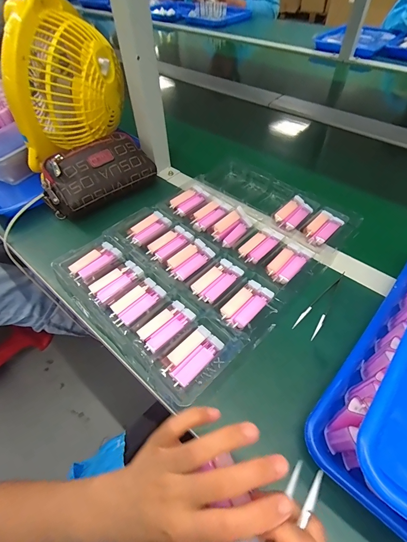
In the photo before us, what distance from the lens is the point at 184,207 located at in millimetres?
513

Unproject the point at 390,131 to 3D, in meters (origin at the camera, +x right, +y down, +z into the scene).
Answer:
(0.785, -0.585, 1.213)

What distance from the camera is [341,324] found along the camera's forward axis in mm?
372

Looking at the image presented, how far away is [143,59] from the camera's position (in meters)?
0.458

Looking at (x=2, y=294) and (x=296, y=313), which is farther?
(x=2, y=294)

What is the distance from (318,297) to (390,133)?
1.206 meters

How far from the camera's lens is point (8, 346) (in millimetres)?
1079

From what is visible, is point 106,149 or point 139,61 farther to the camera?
point 106,149

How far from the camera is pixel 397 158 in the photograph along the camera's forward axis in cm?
128.3

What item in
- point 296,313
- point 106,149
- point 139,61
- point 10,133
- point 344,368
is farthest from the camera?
point 10,133

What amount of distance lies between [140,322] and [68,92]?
40.2cm

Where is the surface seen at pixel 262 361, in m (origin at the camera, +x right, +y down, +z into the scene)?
(0.071, 0.109, 0.347)

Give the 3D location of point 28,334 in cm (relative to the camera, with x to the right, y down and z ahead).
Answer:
(-67.1, 24.2, 111.1)

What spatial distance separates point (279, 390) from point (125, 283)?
0.787 ft

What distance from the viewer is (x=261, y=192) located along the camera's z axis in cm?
55.1

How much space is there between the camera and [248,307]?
37.5cm

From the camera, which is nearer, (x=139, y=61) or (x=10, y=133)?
(x=139, y=61)

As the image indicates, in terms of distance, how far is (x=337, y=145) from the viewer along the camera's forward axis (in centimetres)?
131.8

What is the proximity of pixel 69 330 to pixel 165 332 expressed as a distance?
698 mm

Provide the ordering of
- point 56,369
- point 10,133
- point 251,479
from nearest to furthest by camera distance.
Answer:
point 251,479 → point 10,133 → point 56,369

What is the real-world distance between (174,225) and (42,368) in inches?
39.50

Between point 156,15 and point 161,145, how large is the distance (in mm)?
1432

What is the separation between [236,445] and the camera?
207 millimetres
